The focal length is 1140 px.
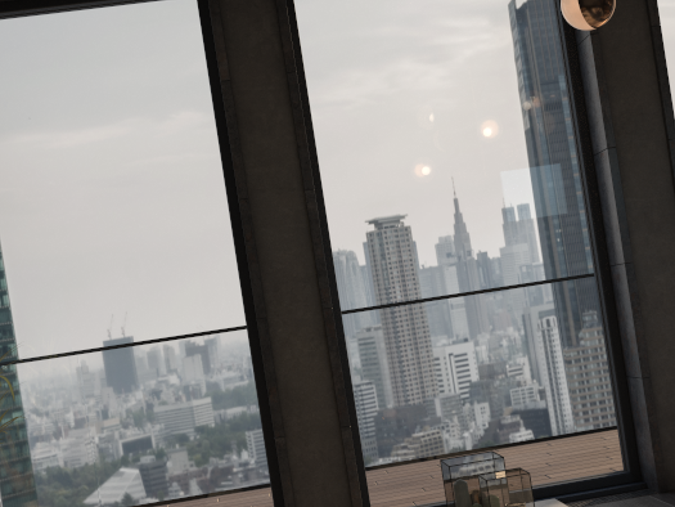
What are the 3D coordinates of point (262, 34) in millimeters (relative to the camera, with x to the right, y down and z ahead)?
(-372, -1098, 5807)

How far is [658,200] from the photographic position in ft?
19.3

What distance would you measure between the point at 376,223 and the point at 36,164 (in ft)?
5.84

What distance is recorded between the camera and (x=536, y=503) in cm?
431

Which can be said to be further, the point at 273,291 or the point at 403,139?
the point at 403,139

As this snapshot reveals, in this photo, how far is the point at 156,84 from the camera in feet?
19.8

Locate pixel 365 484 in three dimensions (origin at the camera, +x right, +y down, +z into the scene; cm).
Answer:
(15, 121, 591)

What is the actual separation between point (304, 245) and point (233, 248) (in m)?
0.45

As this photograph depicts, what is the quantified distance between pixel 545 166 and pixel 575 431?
1.44 meters

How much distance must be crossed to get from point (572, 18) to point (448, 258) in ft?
7.33

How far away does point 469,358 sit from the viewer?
6.03 m

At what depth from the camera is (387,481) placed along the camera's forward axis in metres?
5.96

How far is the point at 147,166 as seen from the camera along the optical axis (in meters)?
5.99

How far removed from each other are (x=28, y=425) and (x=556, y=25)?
11.5 feet

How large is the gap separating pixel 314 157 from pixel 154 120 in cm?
85

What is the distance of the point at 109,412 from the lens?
5.89 metres

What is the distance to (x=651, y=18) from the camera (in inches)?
233

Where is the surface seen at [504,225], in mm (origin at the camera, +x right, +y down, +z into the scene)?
(900, -147, 6092)

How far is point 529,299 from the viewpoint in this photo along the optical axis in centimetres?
607
